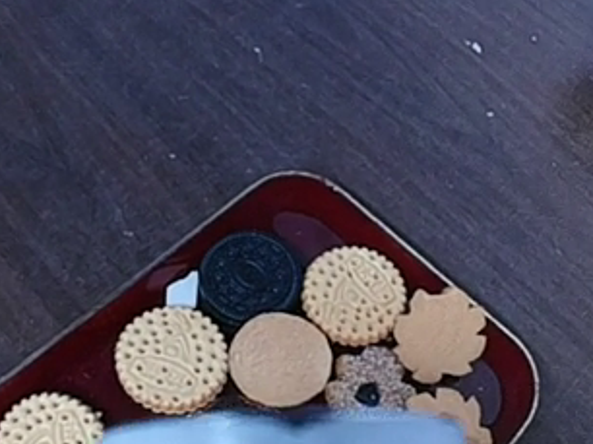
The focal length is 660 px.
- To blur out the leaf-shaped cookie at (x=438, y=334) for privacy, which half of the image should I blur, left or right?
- right
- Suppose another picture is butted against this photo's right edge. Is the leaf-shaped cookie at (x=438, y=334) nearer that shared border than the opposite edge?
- yes
